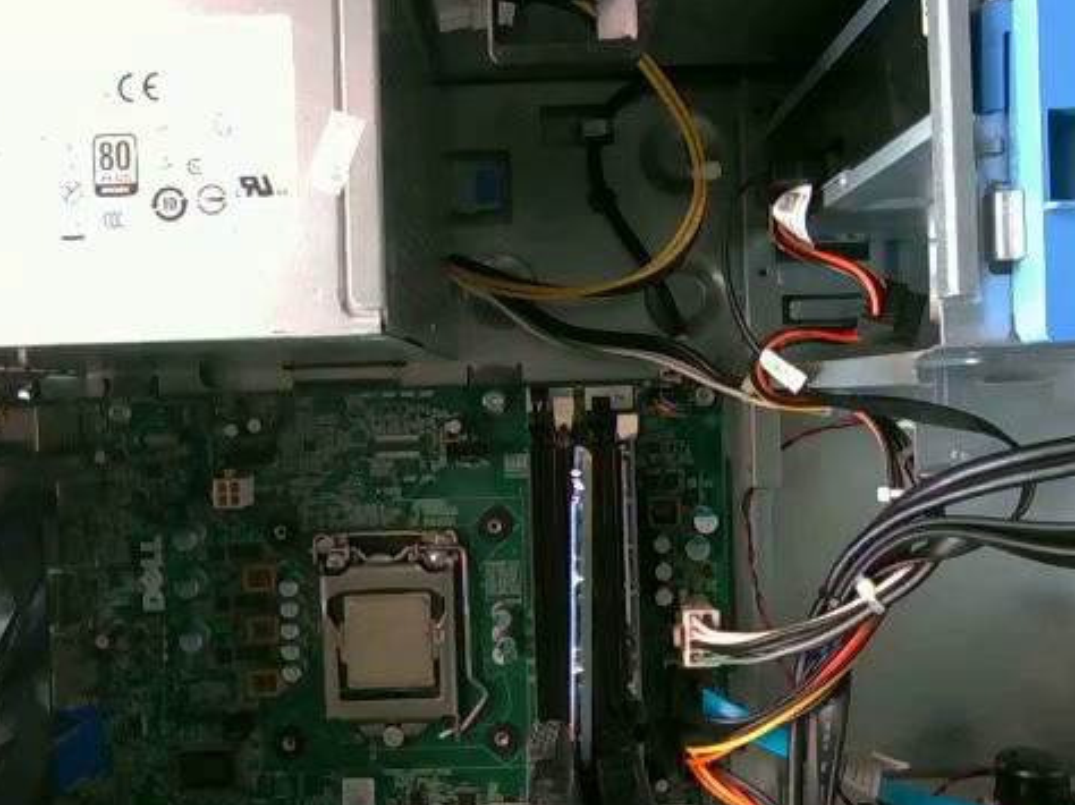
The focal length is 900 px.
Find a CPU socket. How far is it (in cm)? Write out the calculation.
Pixel: (386, 583)
Endpoints: (390, 531), (390, 722)
Apparent span = 722 - 531 = 191 px
Physical span ≈ 6.6 cm
Distance = focal length * physical span / apparent span = 900 * 6.6 / 191 = 31.1 cm
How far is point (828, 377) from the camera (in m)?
0.233
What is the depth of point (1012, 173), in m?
0.166
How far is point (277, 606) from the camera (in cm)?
31.4
